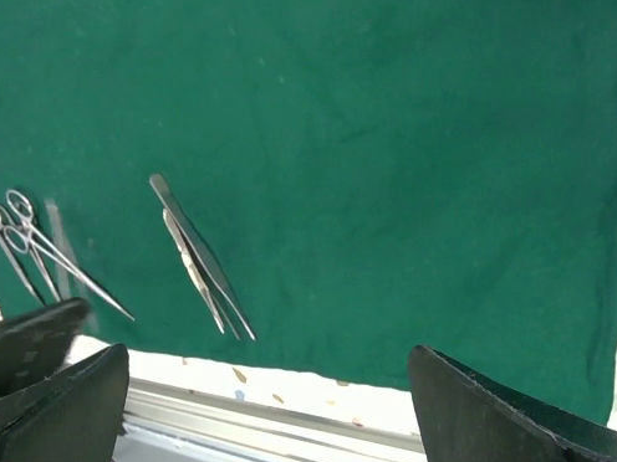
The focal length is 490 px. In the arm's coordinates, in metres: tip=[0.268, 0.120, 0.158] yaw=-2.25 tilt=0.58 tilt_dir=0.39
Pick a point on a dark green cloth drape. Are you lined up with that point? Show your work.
Dark green cloth drape: at (404, 168)
Spot straight below the gripper: (410, 188)
Error right in the picture ≈ -0.004 m
Error up in the picture ≈ 0.010 m
Picture right, in the arm's axes = (cos(yaw), sin(yaw)) = (cos(-2.25), sin(-2.25)) = (-0.628, -0.778)
Picture up, in the arm's axes = (-sin(yaw), cos(yaw)) = (0.778, -0.628)
Move = error right × picture right + error up × picture up = -0.004 × (-0.628, -0.778) + 0.010 × (0.778, -0.628) = (0.010, -0.003) m
Target = tip + move = (0.268, 0.120) + (0.010, -0.003) = (0.278, 0.117) m
Distance to move = √(0.010² + (-0.003)²) = 0.010 m
Lined up (within 0.02 m)? 0.010 < 0.02, so yes
